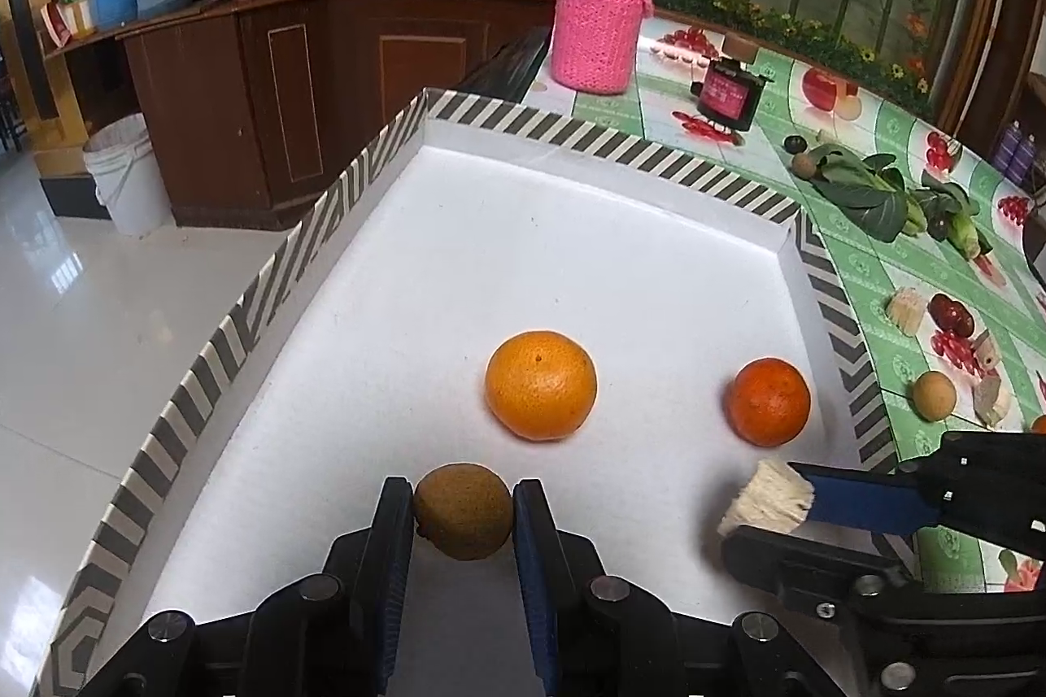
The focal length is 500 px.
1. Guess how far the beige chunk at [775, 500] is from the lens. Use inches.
4.5 in.
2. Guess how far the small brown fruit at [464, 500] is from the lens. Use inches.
4.5 in.
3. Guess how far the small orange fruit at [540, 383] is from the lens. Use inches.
5.5 in.
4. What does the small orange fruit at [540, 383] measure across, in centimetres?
3.3 cm.
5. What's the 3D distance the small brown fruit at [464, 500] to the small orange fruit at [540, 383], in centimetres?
4.2 cm.
